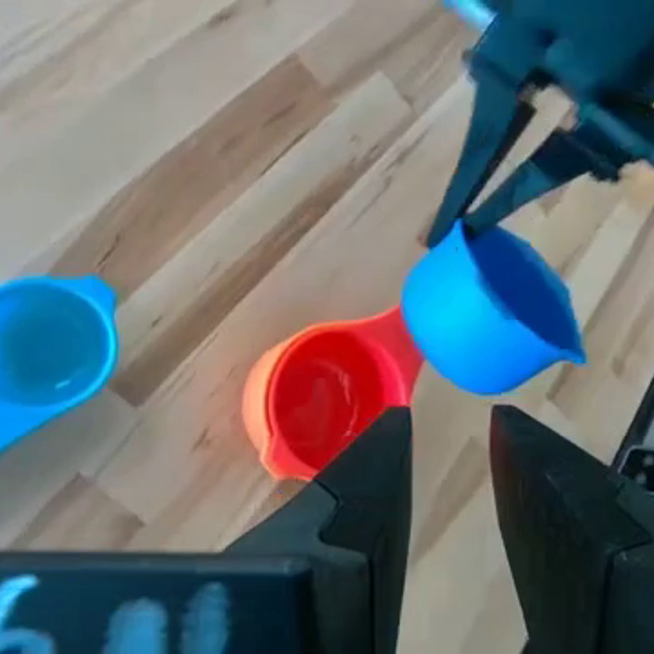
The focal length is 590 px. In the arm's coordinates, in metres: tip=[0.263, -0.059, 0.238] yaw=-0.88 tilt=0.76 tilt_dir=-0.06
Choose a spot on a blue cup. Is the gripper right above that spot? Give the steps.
Blue cup: at (485, 306)
Going straight down, the gripper lands at: (171, 438)
Error right in the image ≈ 0.078 m
Error up in the image ≈ 0.050 m
Image right, in the arm's axes = (cos(yaw), sin(yaw)) = (cos(-0.88), sin(-0.88)) = (0.637, -0.771)
Image up, in the arm's axes = (-sin(yaw), cos(yaw)) = (0.771, 0.637)
Move = error right · image right + error up · image up = 0.078 · (0.637, -0.771) + 0.050 · (0.771, 0.637) = (0.088, -0.028) m
Goal = tip + move = (0.263, -0.059) + (0.088, -0.028) = (0.351, -0.087) m
Distance to move = √(0.088² + (-0.028)²) = 0.092 m
Lined up (within 0.02 m)? 0.092 ≥ 0.02, so no
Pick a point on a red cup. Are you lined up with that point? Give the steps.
Red cup: at (336, 373)
Going straight down, the gripper lands at: (171, 438)
Error right in the image ≈ 0.083 m
Error up in the image ≈ 0.038 m
Image right, in the arm's axes = (cos(yaw), sin(yaw)) = (cos(-0.88), sin(-0.88)) = (0.637, -0.771)
Image up, in the arm's axes = (-sin(yaw), cos(yaw)) = (0.771, 0.637)
Move = error right · image right + error up · image up = 0.083 · (0.637, -0.771) + 0.038 · (0.771, 0.637) = (0.082, -0.040) m
Goal = tip + move = (0.263, -0.059) + (0.082, -0.040) = (0.345, -0.099) m
Distance to move = √(0.082² + (-0.040)²) = 0.091 m
Lined up (within 0.02 m)? 0.091 ≥ 0.02, so no
